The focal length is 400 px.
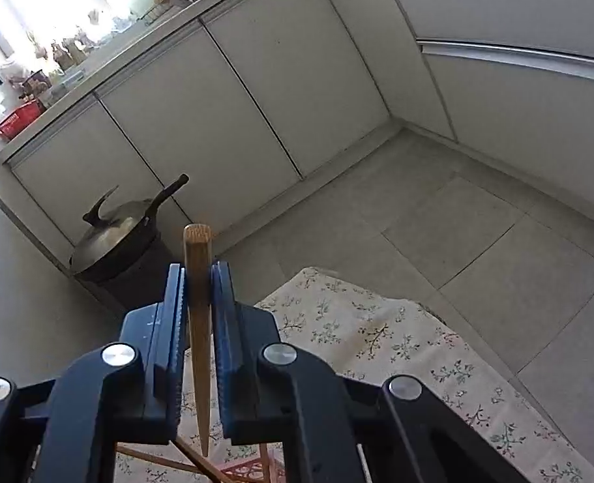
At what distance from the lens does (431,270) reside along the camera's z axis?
3.038ft

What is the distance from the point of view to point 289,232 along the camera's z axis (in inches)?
53.31

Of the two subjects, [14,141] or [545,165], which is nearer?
[545,165]

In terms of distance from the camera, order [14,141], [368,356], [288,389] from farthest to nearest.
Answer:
[14,141], [368,356], [288,389]

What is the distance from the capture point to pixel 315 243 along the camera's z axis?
1.240m

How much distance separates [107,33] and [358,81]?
1103mm

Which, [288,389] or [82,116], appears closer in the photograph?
[288,389]

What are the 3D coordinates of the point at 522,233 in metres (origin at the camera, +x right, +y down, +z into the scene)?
(0.537, 0.004, 0.842)

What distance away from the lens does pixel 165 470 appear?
507 millimetres

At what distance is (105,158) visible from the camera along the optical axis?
1.143m

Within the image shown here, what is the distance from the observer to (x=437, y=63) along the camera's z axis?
2.909 ft

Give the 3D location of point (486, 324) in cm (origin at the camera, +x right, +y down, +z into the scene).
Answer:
(39.2, 17.6, 74.4)

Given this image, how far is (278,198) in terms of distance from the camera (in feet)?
4.606

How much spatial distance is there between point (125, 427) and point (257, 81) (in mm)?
1243

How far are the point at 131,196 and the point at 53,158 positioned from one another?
28.8 cm

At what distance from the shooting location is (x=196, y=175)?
4.153 ft

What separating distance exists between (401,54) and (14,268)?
1.214 m
